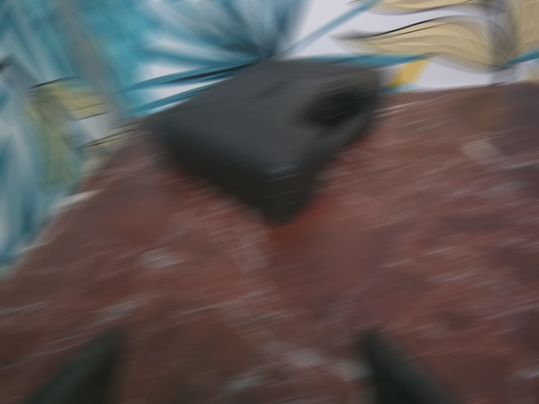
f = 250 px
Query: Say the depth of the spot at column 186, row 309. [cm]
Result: I'd estimate 18 cm.
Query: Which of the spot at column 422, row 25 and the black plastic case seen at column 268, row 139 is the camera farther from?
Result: It would be the spot at column 422, row 25.
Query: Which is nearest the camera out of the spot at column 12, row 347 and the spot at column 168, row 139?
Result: Going with the spot at column 12, row 347.
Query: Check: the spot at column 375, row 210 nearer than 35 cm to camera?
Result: yes
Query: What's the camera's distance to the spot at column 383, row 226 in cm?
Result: About 23 cm from the camera.
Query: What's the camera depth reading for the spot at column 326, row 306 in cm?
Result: 18 cm, roughly.
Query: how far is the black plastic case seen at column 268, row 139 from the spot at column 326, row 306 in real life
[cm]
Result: ~13 cm
